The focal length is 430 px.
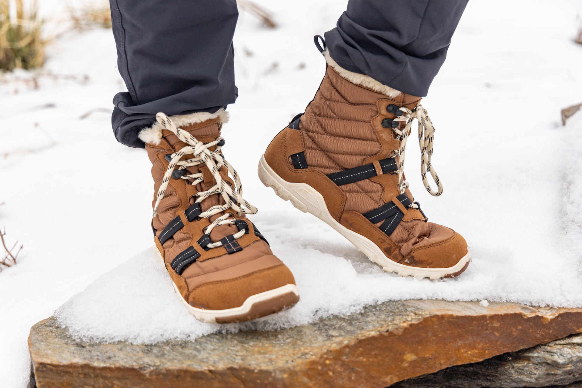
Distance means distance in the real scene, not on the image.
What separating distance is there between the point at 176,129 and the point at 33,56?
2.82 metres

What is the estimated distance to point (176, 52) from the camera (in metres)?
0.96

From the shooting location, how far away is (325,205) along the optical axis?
1183mm

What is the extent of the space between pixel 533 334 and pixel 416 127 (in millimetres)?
1640

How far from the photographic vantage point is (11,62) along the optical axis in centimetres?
306

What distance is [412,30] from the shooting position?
94 centimetres

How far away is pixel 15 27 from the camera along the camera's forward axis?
9.93ft

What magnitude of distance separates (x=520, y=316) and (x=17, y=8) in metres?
3.57

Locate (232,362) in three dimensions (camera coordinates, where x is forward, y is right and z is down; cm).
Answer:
(86, -12, 34)

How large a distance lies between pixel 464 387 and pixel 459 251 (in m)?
0.40

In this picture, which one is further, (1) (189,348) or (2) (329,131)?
(2) (329,131)

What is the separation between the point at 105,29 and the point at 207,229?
10.6ft

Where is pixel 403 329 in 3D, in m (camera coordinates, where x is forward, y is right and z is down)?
(0.95, 0.25, 0.30)

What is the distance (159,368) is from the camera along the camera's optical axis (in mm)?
865

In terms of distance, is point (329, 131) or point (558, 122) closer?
point (329, 131)

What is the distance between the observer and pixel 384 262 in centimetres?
112

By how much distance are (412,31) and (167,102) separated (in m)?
0.57

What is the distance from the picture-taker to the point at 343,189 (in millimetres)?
1152

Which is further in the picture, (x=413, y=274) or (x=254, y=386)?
(x=413, y=274)

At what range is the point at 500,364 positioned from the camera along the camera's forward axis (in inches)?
44.9

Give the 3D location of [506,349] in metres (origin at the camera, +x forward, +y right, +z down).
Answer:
(1.07, 0.54, 0.39)

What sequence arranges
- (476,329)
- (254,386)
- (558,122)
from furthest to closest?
(558,122)
(476,329)
(254,386)

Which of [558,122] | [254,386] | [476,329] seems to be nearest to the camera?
[254,386]
